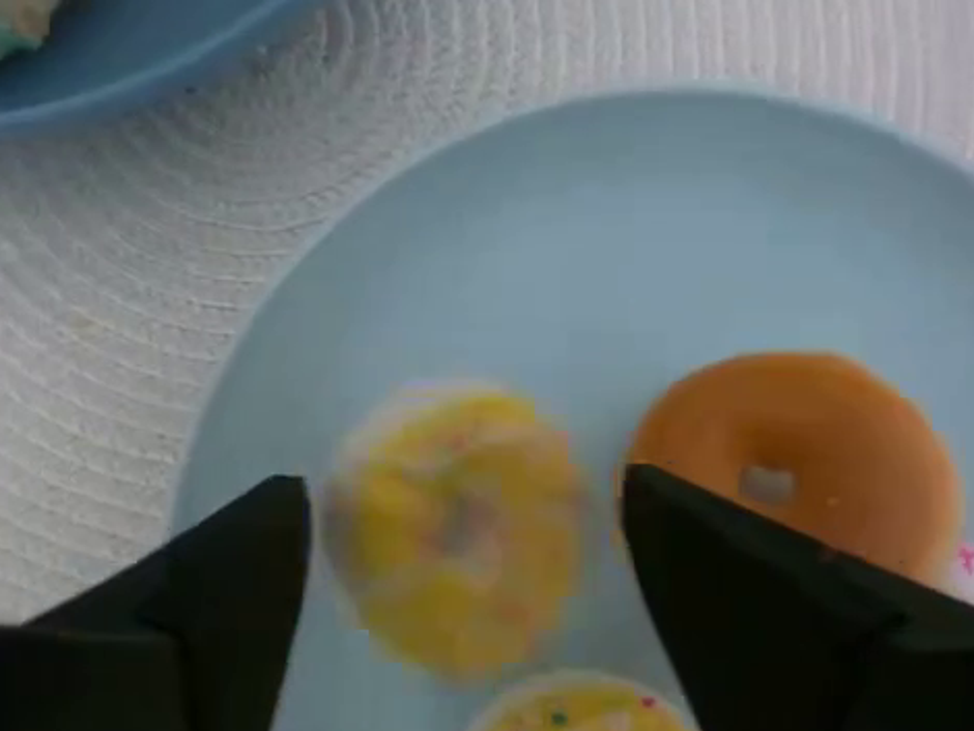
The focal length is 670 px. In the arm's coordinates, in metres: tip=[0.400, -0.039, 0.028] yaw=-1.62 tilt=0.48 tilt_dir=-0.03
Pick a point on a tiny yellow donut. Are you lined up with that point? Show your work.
Tiny yellow donut: at (452, 527)
Spot straight below the gripper: (465, 489)
Gap right in the picture ≈ -0.003 m
Gap up in the picture ≈ -0.006 m
Picture right, in the arm's axes = (cos(yaw), sin(yaw)) = (cos(-1.62), sin(-1.62)) = (-0.049, -0.999)
Picture up, in the arm's axes = (-sin(yaw), cos(yaw)) = (0.999, -0.049)
Move = gap right × picture right + gap up × picture up = -0.003 × (-0.049, -0.999) + (-0.006) × (0.999, -0.049) = (-0.006, 0.003) m
Target = tip + move = (0.400, -0.039) + (-0.006, 0.003) = (0.394, -0.036) m
Length of the move = √((-0.006)² + 0.003²) = 0.007 m
Lined up (within 0.02 m)? 0.007 < 0.02, so yes
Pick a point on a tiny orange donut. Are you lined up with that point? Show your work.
Tiny orange donut: at (796, 466)
Spot straight below the gripper: (465, 489)
Gap right in the picture ≈ 0.055 m
Gap up in the picture ≈ 0.004 m
Picture right, in the arm's axes = (cos(yaw), sin(yaw)) = (cos(-1.62), sin(-1.62)) = (-0.049, -0.999)
Picture up, in the arm's axes = (-sin(yaw), cos(yaw)) = (0.999, -0.049)
Move = gap right × picture right + gap up × picture up = 0.055 × (-0.049, -0.999) + 0.004 × (0.999, -0.049) = (0.001, -0.055) m
Target = tip + move = (0.400, -0.039) + (0.001, -0.055) = (0.401, -0.094) m
Length of the move = √(0.001² + (-0.055)²) = 0.055 m
Lined up (within 0.02 m)? 0.055 ≥ 0.02, so no
